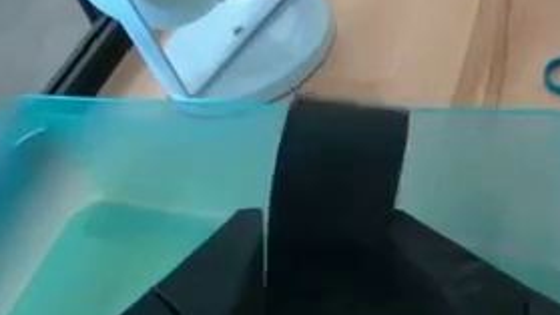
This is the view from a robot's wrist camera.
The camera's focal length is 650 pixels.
How much distance separates the camera from the point at (432, 87)? No need to be exact. Reply in plain English.
The depth of the point at (432, 87) is 307 mm.
With the point at (177, 279) as zero, what's the depth of the point at (396, 23)? No need to be exact. Reply in plain English.
The point at (396, 23) is farther from the camera than the point at (177, 279) by 268 mm.
From the camera, how far is the point at (259, 133)? No need to be exact. Reply in plain English.
The range from the camera to the point at (259, 133) is 245 mm.
Between the point at (368, 29) and the point at (209, 189), what's closest to the camera? Reply in plain English.
Depth-wise, of the point at (368, 29) and the point at (209, 189), the nearer is the point at (209, 189).
What distance separates the point at (368, 29) from the point at (209, 189)? No need to be exact. Reply in plain English.
The point at (368, 29) and the point at (209, 189) sit about 133 mm from each other.
